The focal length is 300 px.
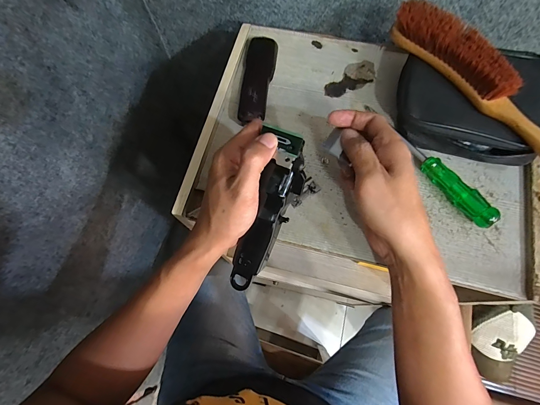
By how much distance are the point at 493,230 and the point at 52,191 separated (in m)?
0.586

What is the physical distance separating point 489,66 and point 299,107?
8.14 inches

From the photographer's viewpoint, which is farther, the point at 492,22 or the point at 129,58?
the point at 129,58

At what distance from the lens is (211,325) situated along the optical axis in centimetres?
59.4

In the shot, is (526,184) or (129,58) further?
(129,58)

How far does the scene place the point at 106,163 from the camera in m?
0.556

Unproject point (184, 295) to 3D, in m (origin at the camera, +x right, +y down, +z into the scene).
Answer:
(-0.092, 0.100, 0.326)

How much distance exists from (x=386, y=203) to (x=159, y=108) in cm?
59.1

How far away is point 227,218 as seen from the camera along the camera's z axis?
11.10 inches

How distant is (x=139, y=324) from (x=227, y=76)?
32.4 centimetres

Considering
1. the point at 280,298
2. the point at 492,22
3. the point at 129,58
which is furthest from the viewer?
the point at 280,298

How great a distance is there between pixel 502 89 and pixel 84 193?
59.8 centimetres

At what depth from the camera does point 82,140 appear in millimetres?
491

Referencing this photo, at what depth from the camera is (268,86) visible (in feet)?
1.324

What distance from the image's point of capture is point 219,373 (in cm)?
55.6

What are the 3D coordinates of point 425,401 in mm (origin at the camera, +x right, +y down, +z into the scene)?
(148, 190, 289)

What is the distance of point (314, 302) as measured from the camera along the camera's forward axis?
1.151m

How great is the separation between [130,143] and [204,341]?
42.0 cm

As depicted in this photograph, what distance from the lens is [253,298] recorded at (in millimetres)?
1157

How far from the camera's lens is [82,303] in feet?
1.880

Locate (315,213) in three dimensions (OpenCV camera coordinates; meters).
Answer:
(0.053, 0.013, 0.353)

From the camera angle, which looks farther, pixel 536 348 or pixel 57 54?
pixel 536 348

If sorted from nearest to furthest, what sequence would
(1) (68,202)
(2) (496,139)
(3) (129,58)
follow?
(2) (496,139)
(1) (68,202)
(3) (129,58)
